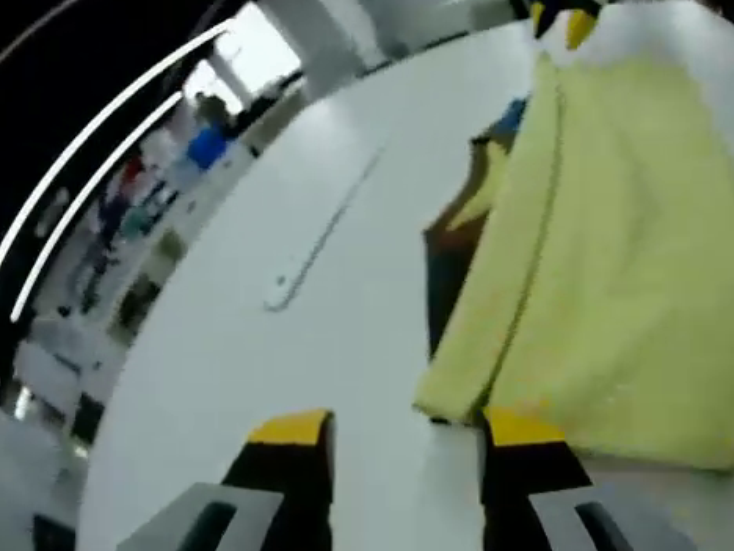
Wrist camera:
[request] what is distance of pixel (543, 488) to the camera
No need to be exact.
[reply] 6 cm
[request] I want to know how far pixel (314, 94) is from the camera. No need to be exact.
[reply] 229 cm
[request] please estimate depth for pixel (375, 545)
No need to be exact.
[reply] 13 cm
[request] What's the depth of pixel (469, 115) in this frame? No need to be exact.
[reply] 33 cm
